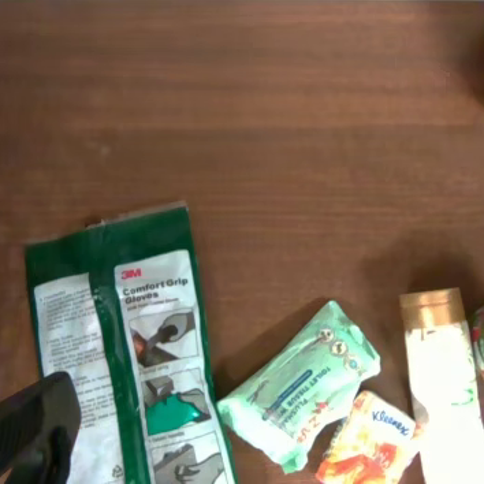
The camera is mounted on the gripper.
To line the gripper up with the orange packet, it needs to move 56 mm right.
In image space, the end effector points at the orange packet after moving down.
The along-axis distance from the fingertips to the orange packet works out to 157 mm.
